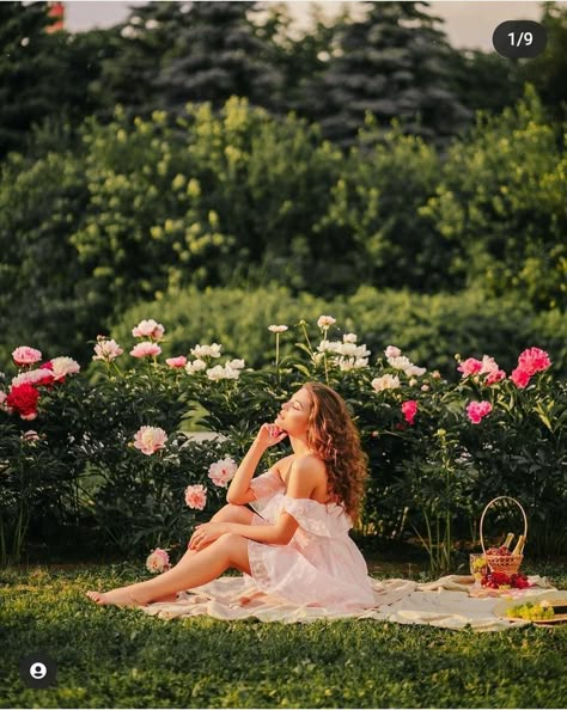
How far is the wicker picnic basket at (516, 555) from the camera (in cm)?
568.0
